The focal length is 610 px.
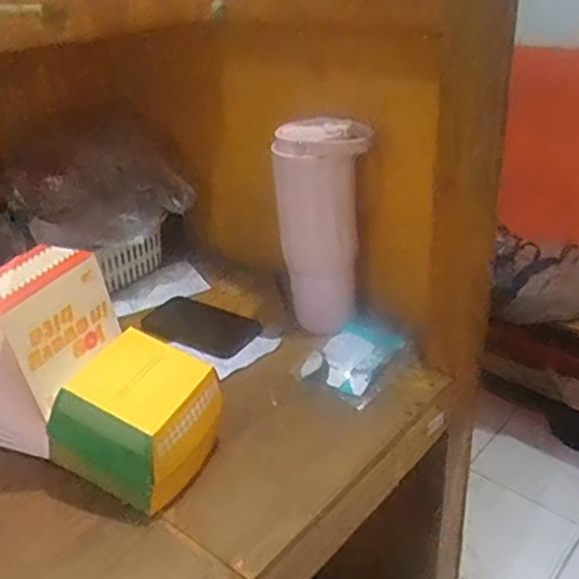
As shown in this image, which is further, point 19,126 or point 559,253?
point 559,253

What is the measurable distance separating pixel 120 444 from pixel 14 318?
129mm

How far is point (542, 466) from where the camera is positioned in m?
1.70

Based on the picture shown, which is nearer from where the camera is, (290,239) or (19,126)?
(290,239)

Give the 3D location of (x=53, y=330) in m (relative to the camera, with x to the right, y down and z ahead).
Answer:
(-0.197, 0.034, 0.514)

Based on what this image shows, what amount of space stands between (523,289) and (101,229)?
996 millimetres

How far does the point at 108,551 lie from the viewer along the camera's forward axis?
48.7 cm

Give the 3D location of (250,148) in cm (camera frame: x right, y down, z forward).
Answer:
(-5.2, -19.0, 82.4)

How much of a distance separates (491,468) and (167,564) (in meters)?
1.47

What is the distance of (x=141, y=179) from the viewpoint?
2.665 feet

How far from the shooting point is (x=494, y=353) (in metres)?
1.57

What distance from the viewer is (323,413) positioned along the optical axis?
23.91 inches

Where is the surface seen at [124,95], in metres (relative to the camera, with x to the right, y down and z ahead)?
(-0.211, -0.248, 0.785)

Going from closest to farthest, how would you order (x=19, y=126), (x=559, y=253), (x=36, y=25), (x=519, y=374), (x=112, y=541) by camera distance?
1. (x=112, y=541)
2. (x=36, y=25)
3. (x=19, y=126)
4. (x=559, y=253)
5. (x=519, y=374)

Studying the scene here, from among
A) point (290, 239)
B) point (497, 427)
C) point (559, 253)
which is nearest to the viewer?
point (290, 239)

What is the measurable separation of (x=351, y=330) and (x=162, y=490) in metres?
0.29

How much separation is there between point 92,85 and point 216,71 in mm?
159

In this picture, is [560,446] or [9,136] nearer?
[9,136]

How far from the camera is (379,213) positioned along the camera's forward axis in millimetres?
710

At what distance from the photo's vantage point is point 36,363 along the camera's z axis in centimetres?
50.0

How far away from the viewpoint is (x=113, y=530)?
1.665ft

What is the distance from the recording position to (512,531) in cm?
149.5

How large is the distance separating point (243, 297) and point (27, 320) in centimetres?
35.8
